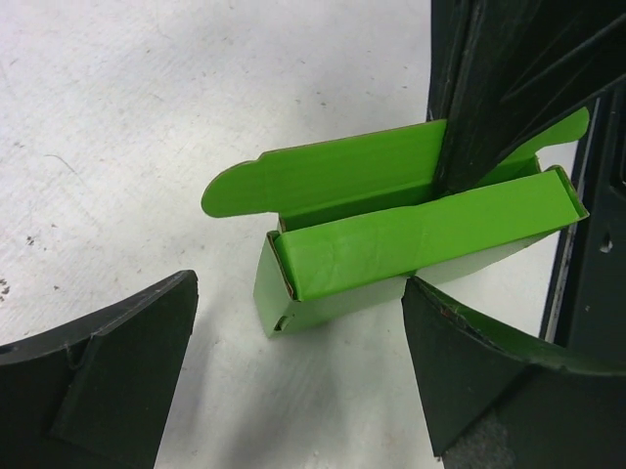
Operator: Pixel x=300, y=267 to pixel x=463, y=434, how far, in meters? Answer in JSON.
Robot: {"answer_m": 0.062}
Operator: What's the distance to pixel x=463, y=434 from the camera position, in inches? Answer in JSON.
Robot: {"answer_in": 3.5}
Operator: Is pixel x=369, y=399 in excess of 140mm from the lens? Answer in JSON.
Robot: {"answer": true}
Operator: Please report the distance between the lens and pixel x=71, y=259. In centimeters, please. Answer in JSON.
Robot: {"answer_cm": 18.9}
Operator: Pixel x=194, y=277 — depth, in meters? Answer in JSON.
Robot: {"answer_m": 0.148}
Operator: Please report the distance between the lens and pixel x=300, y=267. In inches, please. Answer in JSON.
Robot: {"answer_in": 4.8}
